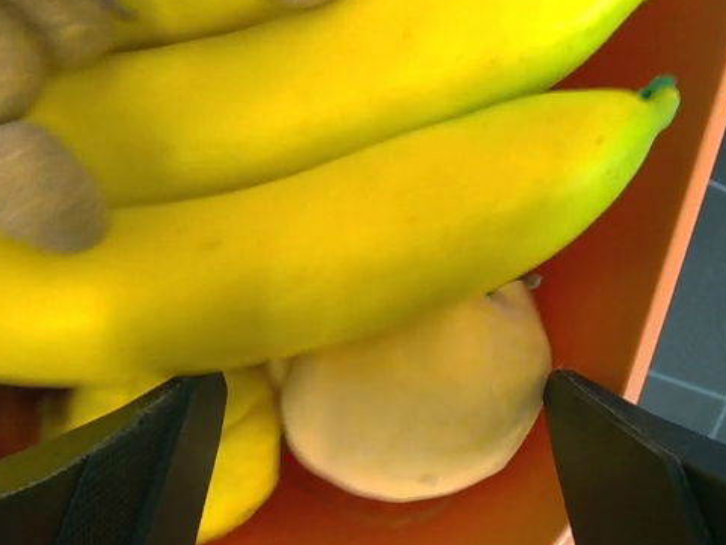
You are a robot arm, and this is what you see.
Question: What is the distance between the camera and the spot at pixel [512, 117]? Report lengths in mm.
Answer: 105 mm

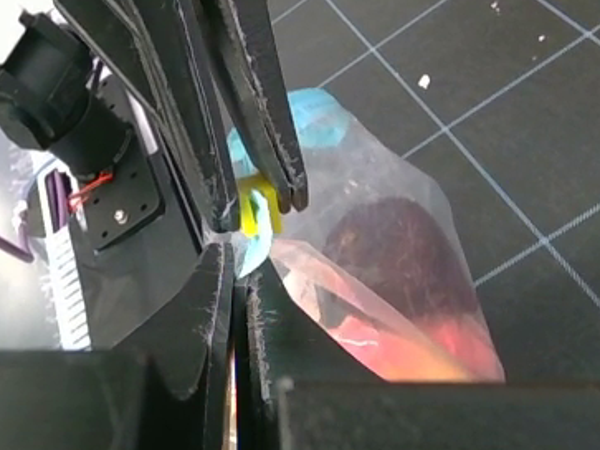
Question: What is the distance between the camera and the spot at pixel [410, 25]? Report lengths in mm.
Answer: 495 mm

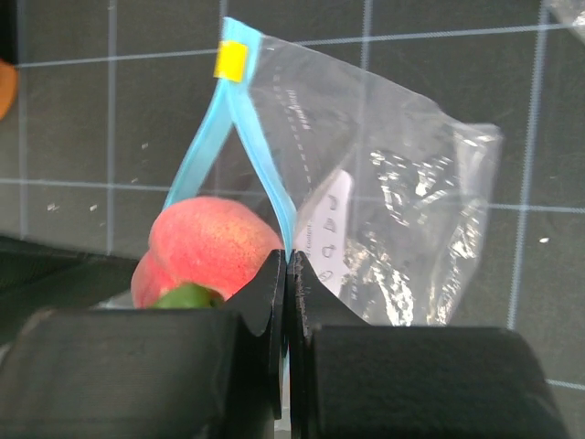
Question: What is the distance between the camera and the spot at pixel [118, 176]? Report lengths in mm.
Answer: 307 mm

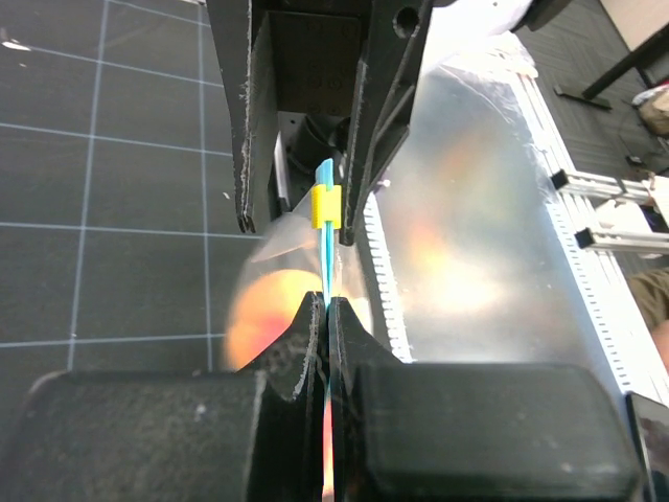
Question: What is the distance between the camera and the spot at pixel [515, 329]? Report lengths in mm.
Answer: 539 mm

